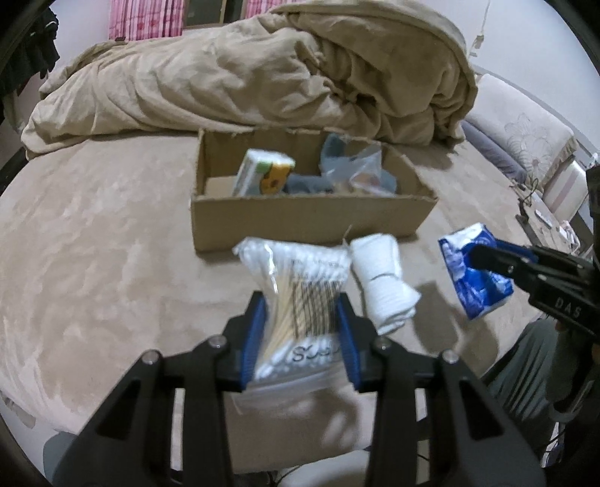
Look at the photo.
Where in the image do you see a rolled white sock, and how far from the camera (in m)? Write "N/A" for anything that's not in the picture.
383,285, 0.183 metres
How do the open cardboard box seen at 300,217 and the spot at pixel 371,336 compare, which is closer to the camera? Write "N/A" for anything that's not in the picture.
spot at pixel 371,336
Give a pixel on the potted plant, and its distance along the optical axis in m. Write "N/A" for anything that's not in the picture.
N/A
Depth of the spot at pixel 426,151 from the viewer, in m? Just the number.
0.536
